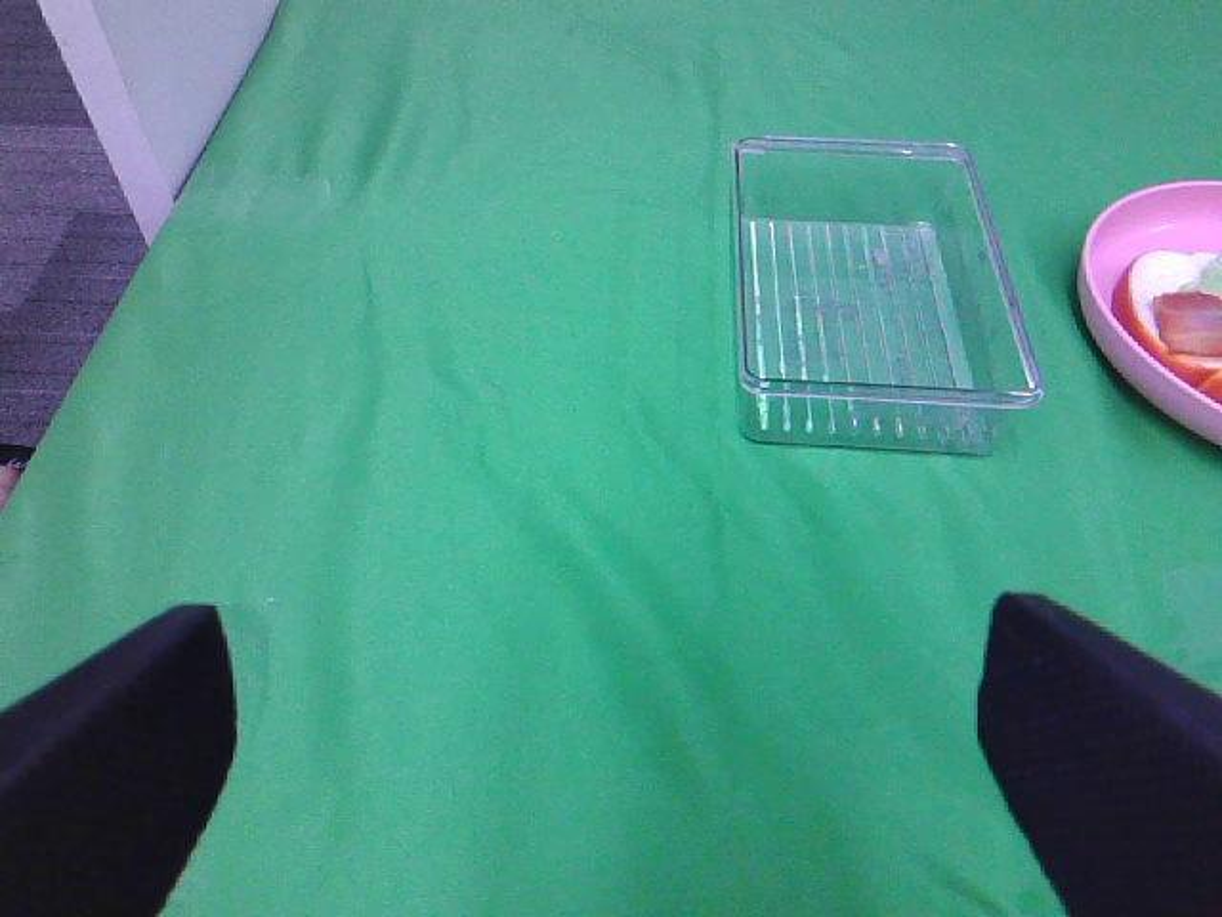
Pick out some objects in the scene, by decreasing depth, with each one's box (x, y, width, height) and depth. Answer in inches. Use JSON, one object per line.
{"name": "pink bowl", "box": [1077, 180, 145, 265], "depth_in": 21.7}
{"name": "wire dish rack", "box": [735, 139, 306, 316], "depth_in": 20.5}
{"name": "red and white food", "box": [1113, 250, 109, 153], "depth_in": 19.3}

